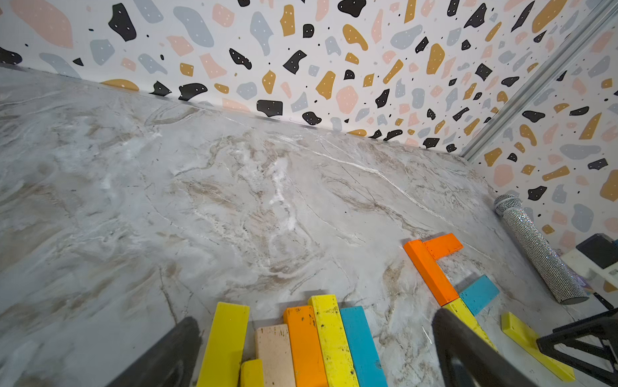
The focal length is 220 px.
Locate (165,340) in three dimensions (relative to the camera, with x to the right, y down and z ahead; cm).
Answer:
(-5.2, 5.0, 8.0)

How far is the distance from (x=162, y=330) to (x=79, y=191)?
0.17 metres

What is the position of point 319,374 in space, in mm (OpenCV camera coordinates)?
(9, 148, 194)

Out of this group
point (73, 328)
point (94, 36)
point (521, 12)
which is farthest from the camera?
point (521, 12)

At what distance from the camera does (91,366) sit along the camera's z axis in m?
0.16

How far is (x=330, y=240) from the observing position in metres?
0.31

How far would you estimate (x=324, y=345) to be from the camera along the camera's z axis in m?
0.21

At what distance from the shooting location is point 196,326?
0.09 m

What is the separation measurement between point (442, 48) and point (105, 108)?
0.63 metres

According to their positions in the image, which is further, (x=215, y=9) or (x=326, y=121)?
(x=326, y=121)

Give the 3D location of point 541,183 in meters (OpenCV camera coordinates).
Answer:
(0.617, -0.024, 0.602)

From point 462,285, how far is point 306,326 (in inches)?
10.84

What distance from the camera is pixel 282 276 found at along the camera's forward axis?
255 mm

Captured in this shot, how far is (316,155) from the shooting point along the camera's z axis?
435 mm

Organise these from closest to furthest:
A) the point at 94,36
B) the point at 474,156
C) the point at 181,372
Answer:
the point at 181,372
the point at 94,36
the point at 474,156

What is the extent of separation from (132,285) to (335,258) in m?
0.22

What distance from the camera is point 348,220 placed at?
0.35 m

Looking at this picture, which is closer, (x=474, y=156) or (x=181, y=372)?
(x=181, y=372)

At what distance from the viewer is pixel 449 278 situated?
1.141ft

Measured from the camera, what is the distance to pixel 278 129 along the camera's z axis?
1.468ft

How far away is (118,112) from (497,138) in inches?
36.57

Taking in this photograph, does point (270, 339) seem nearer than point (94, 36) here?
Yes

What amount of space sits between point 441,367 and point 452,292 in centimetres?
27.8
